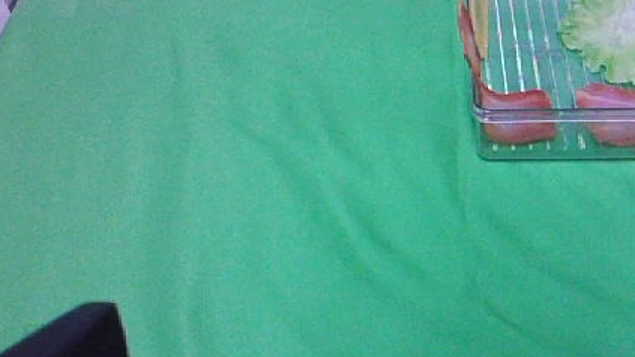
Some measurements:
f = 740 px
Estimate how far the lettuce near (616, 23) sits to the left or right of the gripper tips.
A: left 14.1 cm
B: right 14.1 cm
B
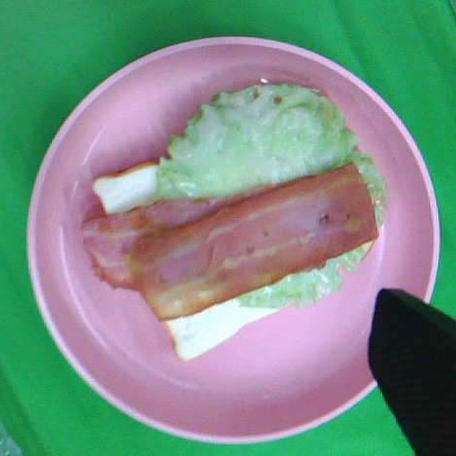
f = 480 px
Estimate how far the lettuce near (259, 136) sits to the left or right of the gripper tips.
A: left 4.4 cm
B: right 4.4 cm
B
